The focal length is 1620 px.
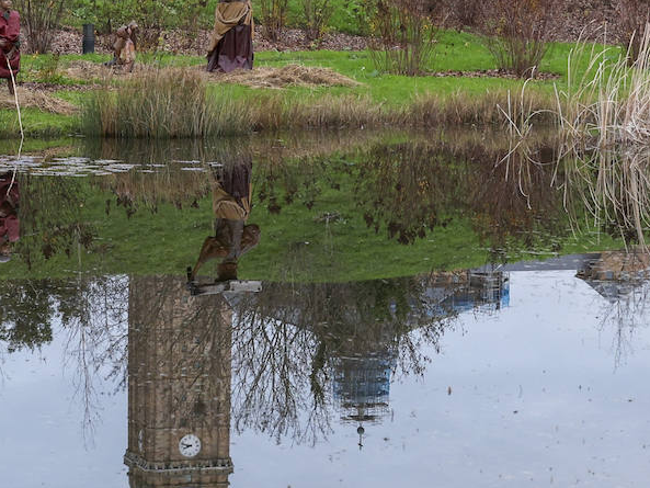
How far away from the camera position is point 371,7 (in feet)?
117

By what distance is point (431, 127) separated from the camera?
26305mm

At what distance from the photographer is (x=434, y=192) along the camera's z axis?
1904 cm

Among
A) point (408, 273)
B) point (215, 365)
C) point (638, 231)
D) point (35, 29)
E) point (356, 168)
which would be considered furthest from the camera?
point (35, 29)

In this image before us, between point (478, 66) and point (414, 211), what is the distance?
15382 millimetres

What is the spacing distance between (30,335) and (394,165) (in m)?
11.2

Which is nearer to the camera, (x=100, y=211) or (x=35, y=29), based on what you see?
(x=100, y=211)

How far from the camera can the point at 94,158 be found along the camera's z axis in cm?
2114

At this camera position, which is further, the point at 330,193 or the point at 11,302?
the point at 330,193

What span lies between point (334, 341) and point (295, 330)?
1.08ft

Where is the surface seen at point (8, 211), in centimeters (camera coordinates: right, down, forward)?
(-326, -34, 1656)

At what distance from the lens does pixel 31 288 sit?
12.8 meters

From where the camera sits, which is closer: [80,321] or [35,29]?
[80,321]

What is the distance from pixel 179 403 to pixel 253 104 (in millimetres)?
16154

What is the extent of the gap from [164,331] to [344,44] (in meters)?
24.7

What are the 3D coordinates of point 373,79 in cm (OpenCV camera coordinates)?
(82, -282, 2824)

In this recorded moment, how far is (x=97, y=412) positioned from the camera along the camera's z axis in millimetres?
9497

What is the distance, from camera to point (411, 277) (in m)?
13.7

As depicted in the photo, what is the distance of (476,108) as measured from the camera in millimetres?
27151

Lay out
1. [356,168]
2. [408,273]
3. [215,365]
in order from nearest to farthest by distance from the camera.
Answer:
1. [215,365]
2. [408,273]
3. [356,168]

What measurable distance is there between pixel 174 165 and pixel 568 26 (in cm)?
1890

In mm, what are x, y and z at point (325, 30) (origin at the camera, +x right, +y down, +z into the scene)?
(-14, -4707, 36155)

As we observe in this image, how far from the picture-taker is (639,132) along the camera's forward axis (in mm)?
23557
